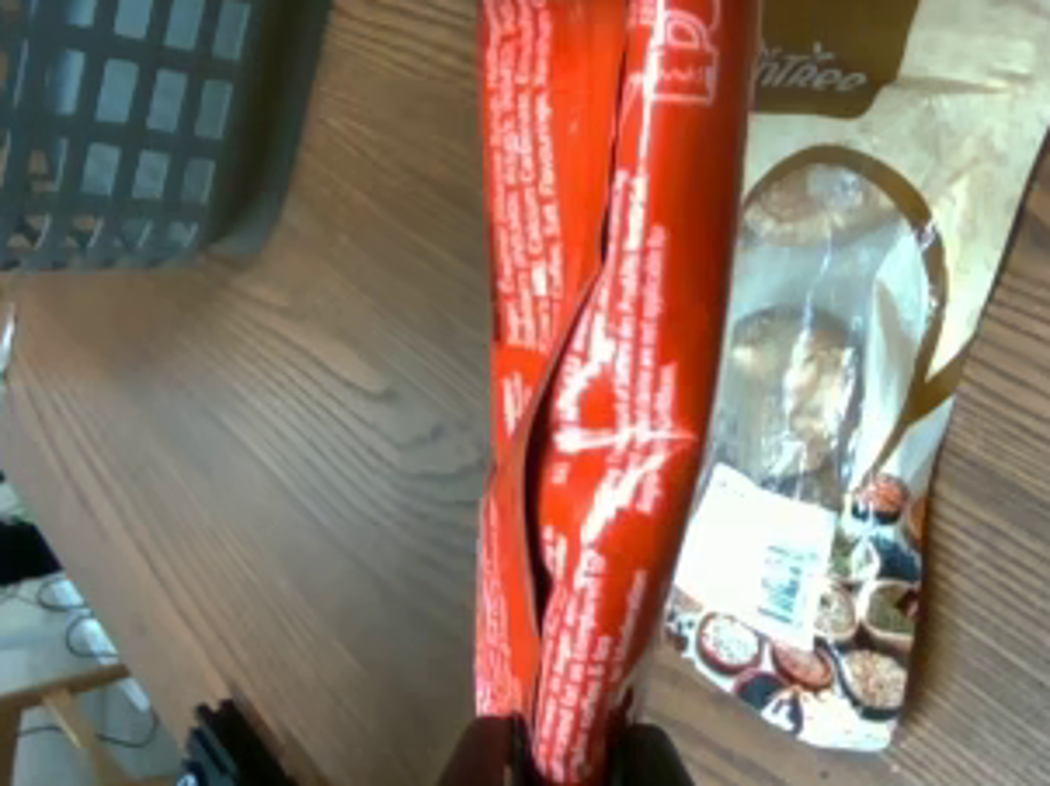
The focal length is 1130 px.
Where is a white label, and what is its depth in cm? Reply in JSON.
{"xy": [759, 533], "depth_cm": 31.2}
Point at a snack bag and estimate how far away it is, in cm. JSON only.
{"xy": [930, 12], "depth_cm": 29.9}
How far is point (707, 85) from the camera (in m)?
0.077
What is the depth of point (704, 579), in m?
0.328
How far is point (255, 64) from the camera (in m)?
0.511
